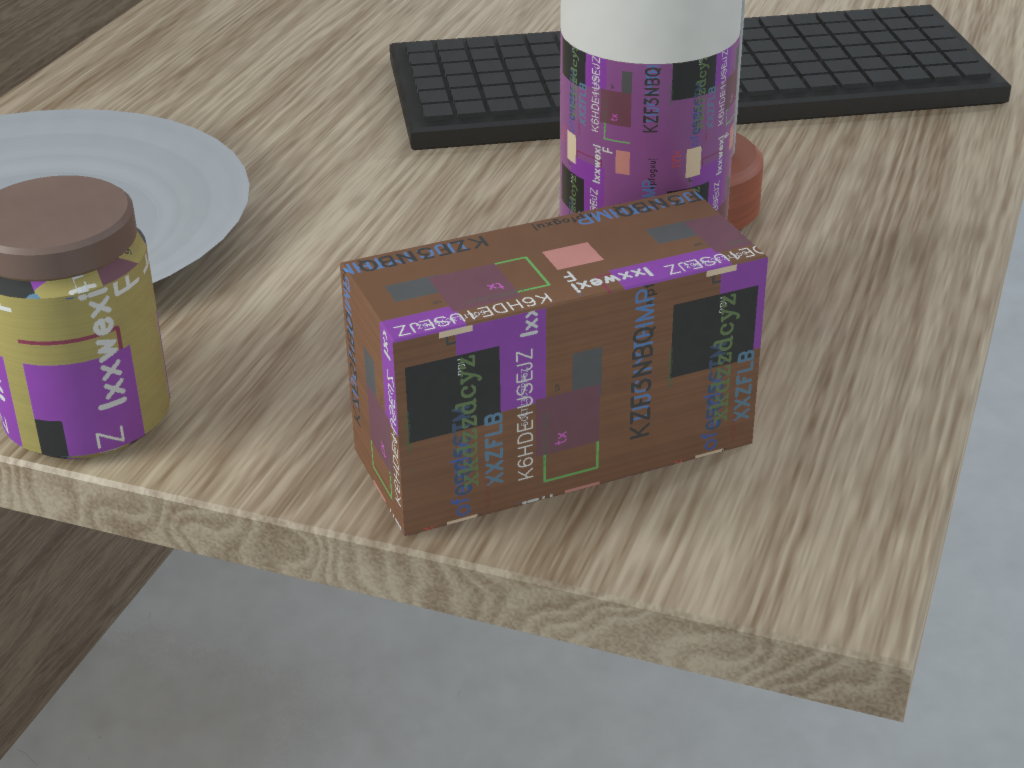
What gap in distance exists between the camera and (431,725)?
4.848ft

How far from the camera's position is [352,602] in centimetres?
161.5

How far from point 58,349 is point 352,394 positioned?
0.393 ft

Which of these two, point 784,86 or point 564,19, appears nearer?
point 564,19

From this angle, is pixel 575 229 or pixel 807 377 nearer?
pixel 575 229

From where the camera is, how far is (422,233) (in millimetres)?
866

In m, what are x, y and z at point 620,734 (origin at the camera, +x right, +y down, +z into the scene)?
(0.096, 0.310, 1.466)

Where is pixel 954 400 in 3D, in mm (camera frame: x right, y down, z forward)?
(196, 7, 734)

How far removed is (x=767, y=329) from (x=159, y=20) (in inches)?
21.09

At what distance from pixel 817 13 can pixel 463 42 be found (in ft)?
0.75

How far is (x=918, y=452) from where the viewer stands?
2.303ft

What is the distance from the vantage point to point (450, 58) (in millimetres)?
1014

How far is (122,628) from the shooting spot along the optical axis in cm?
158.8

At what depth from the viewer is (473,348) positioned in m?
0.62

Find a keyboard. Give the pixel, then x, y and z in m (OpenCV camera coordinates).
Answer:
[773,83], at (0.155, -0.178, 0.981)

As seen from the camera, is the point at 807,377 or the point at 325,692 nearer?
the point at 807,377

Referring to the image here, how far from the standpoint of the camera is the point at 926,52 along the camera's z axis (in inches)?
39.93

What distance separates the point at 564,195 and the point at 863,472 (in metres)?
0.18
